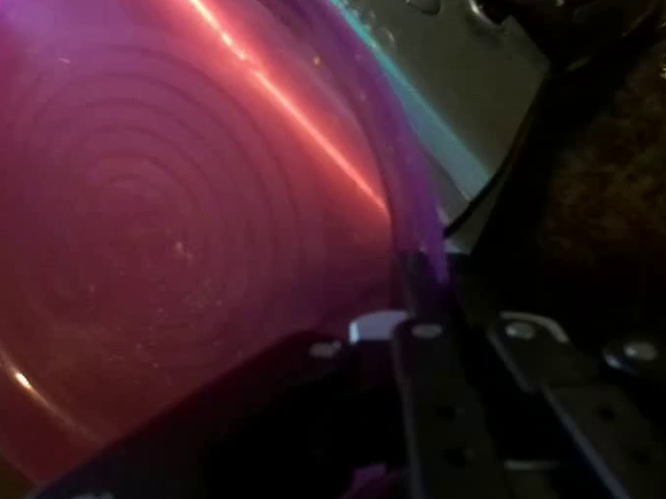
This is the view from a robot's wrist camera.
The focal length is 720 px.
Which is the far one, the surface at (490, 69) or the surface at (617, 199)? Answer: surface at (617, 199)
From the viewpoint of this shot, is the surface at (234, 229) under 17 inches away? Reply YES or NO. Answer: YES.
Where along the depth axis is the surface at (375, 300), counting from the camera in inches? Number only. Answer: 7.1
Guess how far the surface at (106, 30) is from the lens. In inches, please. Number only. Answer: 7.0
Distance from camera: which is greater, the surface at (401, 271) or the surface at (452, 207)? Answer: surface at (452, 207)
